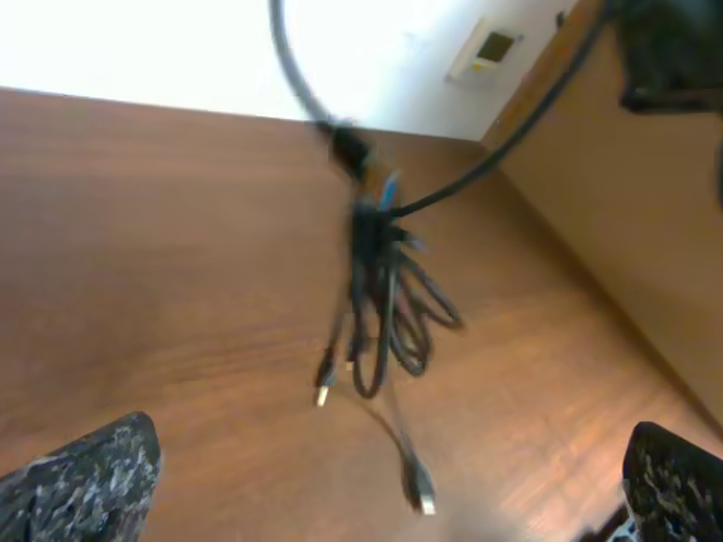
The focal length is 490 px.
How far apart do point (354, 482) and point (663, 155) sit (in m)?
0.792

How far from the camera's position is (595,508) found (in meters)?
0.567

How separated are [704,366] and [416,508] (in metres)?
0.677

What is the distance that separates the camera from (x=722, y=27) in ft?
0.510

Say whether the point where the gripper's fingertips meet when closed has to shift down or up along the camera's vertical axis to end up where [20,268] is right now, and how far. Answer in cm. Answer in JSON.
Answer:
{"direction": "up", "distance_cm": 3.6}

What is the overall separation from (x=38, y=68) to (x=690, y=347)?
1.075 m

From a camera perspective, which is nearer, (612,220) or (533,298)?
(533,298)

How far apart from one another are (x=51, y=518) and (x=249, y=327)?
0.454 meters

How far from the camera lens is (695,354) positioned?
84.1cm

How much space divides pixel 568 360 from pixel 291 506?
501mm

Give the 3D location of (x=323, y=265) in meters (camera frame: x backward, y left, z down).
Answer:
(-0.627, 0.047, -0.007)

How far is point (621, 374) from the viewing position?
78.2cm

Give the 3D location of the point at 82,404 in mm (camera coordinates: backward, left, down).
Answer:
(-401, 219, 105)

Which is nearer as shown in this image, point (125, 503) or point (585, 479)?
point (125, 503)

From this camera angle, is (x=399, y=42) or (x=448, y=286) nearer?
(x=448, y=286)

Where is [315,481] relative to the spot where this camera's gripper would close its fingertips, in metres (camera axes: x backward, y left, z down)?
(-0.346, 0.048, 0.154)

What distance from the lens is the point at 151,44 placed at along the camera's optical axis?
623 mm

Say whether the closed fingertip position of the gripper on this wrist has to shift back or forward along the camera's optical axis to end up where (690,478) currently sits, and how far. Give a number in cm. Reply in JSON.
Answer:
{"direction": "back", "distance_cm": 2.2}

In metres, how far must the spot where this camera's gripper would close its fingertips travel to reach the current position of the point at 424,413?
0.471

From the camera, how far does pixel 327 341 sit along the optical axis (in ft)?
1.810

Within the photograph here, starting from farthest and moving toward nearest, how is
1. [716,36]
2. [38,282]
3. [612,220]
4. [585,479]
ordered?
1. [612,220]
2. [585,479]
3. [38,282]
4. [716,36]

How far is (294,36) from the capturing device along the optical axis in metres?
0.706

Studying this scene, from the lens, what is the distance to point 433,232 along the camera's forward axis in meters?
0.796

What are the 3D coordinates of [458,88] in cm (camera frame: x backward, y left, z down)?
(-96.2, -19.4, -36.5)

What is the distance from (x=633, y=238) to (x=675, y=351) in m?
0.227

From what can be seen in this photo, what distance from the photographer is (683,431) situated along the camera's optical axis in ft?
2.491

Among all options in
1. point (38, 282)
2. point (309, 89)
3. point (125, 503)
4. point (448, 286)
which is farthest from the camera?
point (309, 89)
